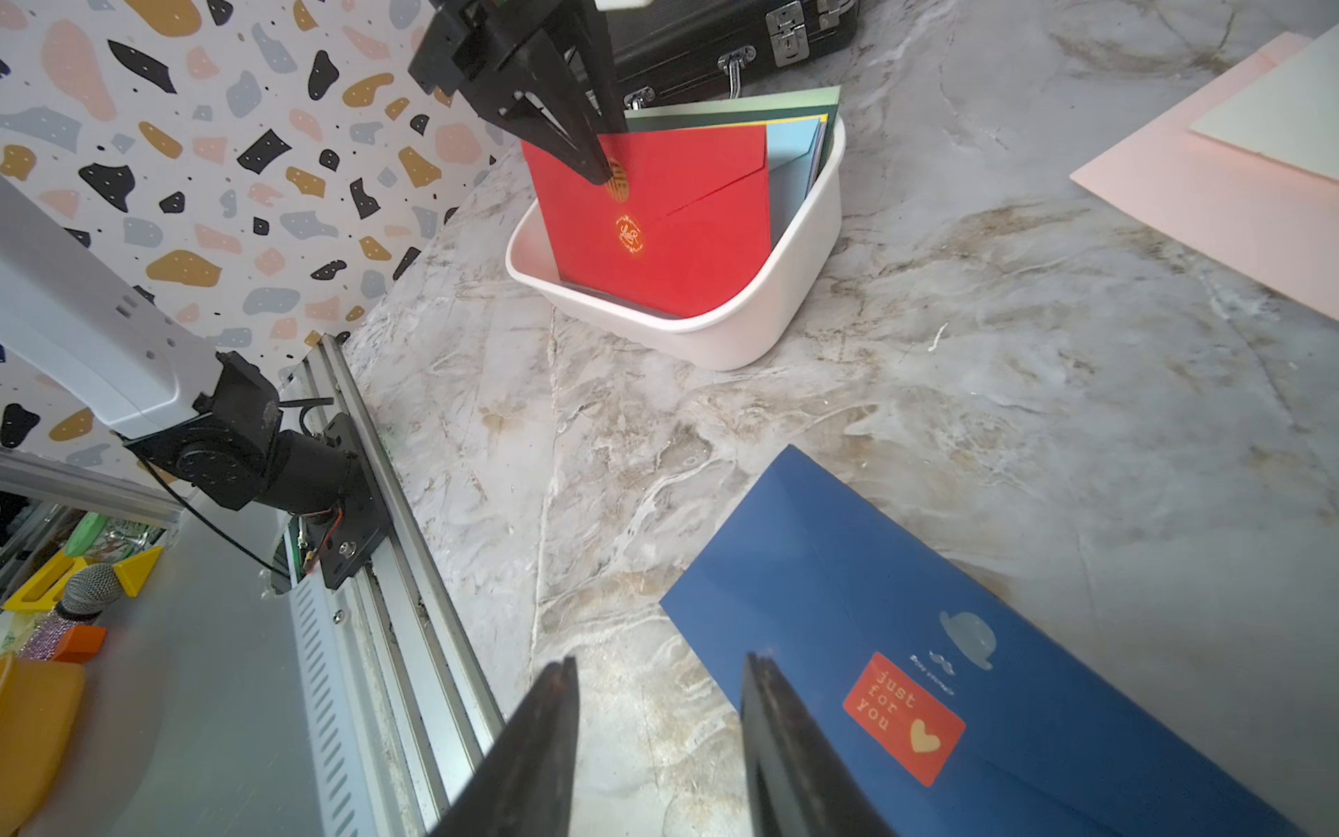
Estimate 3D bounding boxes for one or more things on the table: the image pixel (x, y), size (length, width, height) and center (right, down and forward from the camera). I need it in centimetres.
- white plastic bin: [736, 333], [25.0, 11.8, 6.1], [-1.2, -8.4, 32.6] cm

